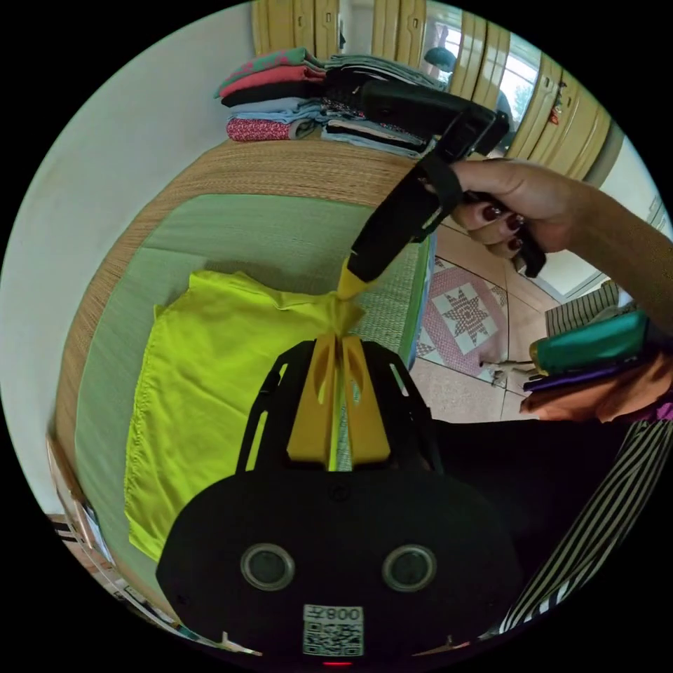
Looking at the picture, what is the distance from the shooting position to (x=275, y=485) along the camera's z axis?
4.7cm

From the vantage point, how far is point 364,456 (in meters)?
0.062

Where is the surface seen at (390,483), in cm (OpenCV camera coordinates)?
(1.5, 4.1, 4.8)

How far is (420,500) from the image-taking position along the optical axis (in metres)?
0.042

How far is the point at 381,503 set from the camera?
0.043 meters

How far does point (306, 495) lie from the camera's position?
0.045 meters

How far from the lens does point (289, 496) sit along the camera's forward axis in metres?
0.044

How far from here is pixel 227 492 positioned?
0.141 feet

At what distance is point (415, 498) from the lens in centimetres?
4.3

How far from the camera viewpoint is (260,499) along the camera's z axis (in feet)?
0.140
